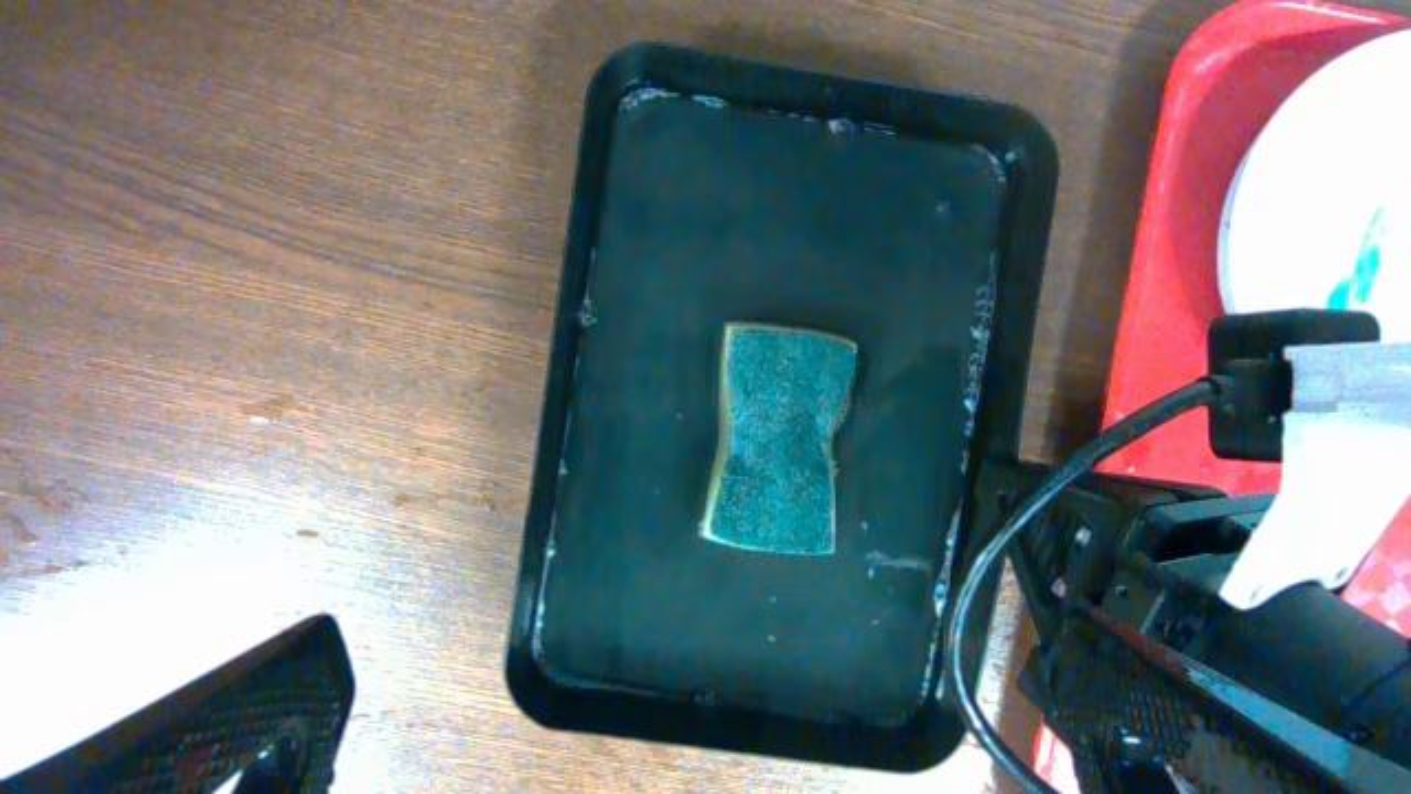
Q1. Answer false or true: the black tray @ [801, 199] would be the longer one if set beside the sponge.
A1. true

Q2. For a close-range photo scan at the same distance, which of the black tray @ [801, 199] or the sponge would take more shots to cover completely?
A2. the black tray

